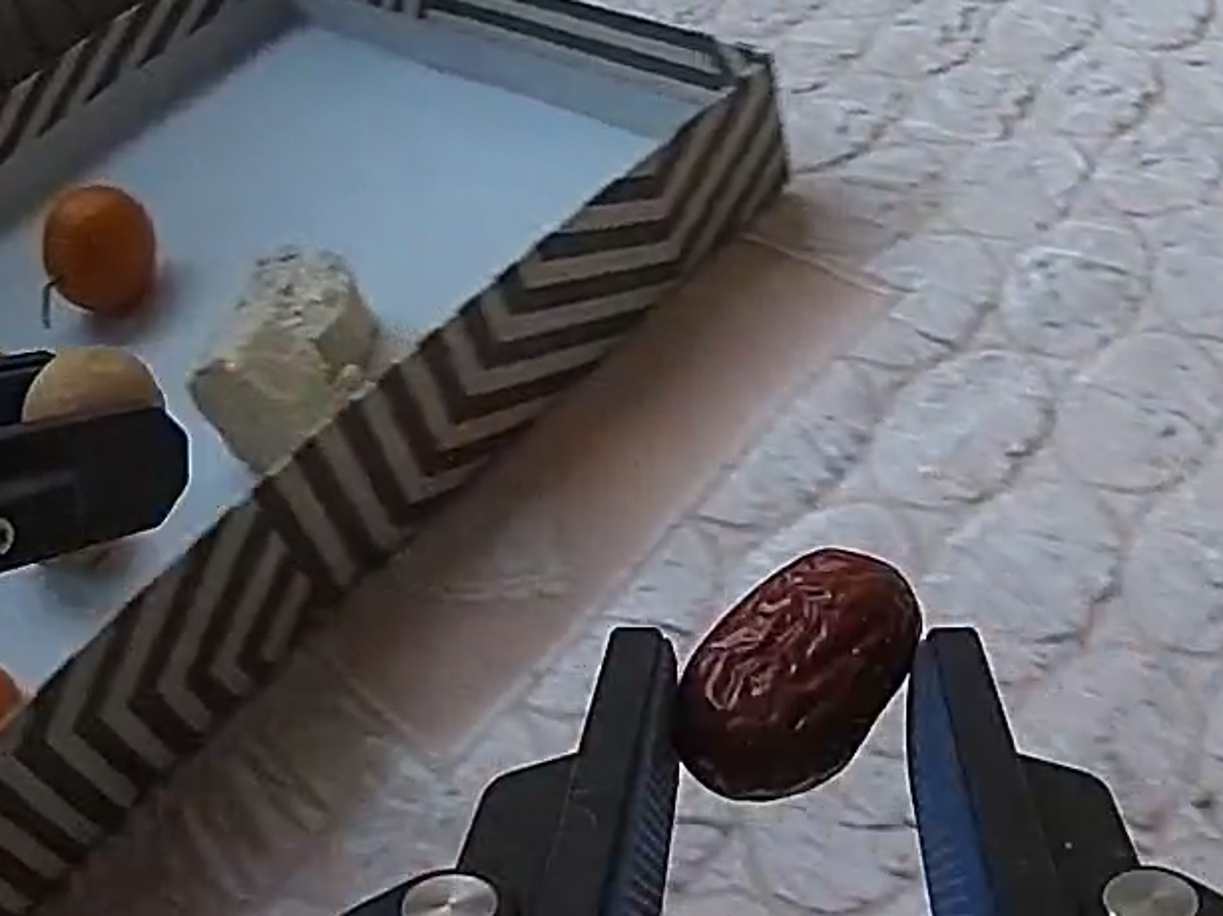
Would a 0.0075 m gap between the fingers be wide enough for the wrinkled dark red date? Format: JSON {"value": false}
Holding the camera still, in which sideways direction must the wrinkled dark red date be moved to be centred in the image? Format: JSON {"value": "left"}
